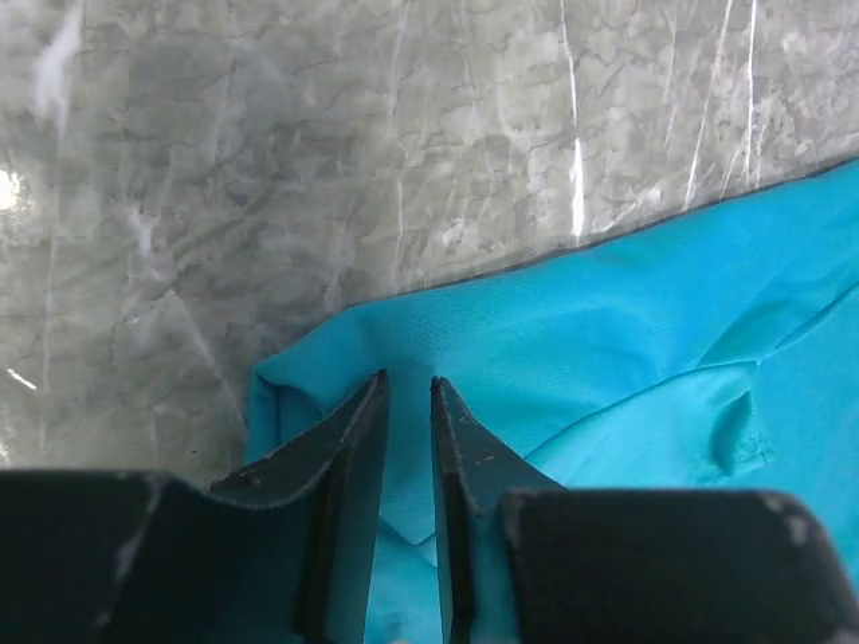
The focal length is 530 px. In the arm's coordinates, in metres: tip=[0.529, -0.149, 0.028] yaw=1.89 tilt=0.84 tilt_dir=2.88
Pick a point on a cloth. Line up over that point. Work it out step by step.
Cloth: pixel (678, 354)
Spot straight below the gripper: (402, 385)
Gap right in the picture ~ 0.116 m
Gap up in the picture ~ -0.005 m, ignoring height (the point only appears above the landing spot because of the viewpoint)
Picture right, in the arm's axes = (cos(yaw), sin(yaw)) = (cos(1.89), sin(1.89)) = (-0.314, 0.949)
Picture up, in the arm's axes = (-sin(yaw), cos(yaw)) = (-0.949, -0.314)
Move = gap right * picture right + gap up * picture up = 0.116 * (-0.314, 0.949) + (-0.005) * (-0.949, -0.314) = (-0.032, 0.112) m
New position = tip + move = (0.529, -0.149) + (-0.032, 0.112) = (0.497, -0.037) m
Length of the move = sqrt((-0.032)**2 + 0.112**2) = 0.116 m
Already lined up (within 0.02 m)? 0.116 >= 0.02, so no
